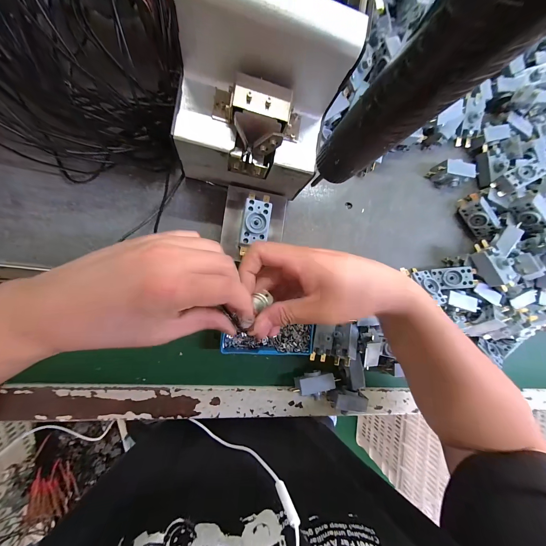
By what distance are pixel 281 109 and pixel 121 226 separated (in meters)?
0.200

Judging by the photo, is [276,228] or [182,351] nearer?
[276,228]

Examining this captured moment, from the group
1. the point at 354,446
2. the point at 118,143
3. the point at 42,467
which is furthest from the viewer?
the point at 354,446

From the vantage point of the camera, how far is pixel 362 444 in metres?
1.025

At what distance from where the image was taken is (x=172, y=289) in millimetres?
142

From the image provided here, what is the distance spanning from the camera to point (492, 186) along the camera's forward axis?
0.331m

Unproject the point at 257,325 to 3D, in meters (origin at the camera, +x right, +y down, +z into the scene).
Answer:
(-0.012, 0.042, 0.192)

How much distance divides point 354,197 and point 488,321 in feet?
0.779

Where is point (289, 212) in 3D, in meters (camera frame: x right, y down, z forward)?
(0.020, -0.075, 0.298)

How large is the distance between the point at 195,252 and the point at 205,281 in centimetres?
2.4

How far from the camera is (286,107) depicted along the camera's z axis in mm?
189

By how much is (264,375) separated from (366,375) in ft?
0.478

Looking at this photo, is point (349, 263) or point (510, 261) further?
point (510, 261)

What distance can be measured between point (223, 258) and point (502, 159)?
16.09 inches

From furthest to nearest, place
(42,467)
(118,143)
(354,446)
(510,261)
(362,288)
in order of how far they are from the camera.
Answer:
1. (354,446)
2. (42,467)
3. (510,261)
4. (118,143)
5. (362,288)

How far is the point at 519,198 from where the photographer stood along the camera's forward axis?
1.072 feet

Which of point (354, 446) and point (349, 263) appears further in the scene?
point (354, 446)

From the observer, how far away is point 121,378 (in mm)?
280

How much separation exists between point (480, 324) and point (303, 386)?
25.0cm

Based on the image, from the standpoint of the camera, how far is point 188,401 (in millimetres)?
294

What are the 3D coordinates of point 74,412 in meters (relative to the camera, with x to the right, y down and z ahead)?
(-0.219, 0.154, 0.267)

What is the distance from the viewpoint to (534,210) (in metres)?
0.312

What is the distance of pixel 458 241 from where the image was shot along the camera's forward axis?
0.347m
